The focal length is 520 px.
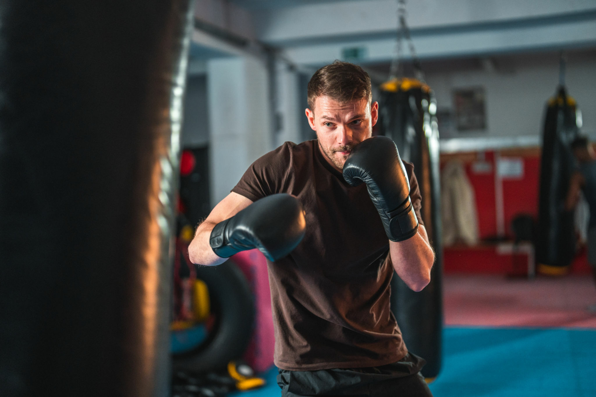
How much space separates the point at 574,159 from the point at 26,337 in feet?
16.9

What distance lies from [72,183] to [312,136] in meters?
4.45

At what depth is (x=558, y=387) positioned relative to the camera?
3.40 m

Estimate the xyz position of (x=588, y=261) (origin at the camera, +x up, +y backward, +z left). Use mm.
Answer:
(-599, -4984, -2780)

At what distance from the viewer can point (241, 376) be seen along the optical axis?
3668 millimetres

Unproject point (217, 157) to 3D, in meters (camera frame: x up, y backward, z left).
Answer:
(0.46, -5.88, 0.91)

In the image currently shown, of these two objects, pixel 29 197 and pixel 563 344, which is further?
pixel 563 344

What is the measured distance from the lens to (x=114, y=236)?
3.17 feet

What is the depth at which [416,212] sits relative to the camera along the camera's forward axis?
1.59m

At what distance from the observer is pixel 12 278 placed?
3.10 ft

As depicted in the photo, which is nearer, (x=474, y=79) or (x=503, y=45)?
(x=503, y=45)

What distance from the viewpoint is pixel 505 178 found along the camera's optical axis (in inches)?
324

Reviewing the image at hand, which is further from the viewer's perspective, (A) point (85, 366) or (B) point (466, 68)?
(B) point (466, 68)

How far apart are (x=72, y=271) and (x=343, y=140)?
0.74m

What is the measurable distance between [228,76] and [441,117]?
429 centimetres

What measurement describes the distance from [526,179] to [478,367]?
5038 millimetres

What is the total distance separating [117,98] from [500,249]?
24.7ft

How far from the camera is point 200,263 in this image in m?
1.37

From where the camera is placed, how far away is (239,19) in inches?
224

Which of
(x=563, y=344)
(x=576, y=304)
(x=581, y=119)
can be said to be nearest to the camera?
(x=563, y=344)

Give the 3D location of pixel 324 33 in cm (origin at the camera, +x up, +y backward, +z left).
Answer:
(181, -572, -29)

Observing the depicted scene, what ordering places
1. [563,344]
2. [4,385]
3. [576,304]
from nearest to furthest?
[4,385] < [563,344] < [576,304]

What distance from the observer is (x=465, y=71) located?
8.70 meters
